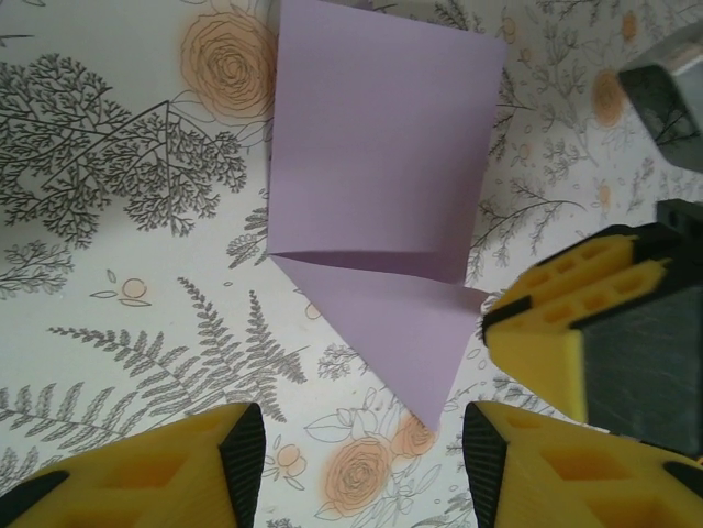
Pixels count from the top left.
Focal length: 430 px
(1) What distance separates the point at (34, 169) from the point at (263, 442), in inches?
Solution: 4.5in
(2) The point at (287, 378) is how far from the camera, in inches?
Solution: 7.4in
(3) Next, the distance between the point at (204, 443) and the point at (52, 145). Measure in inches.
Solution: 4.7in
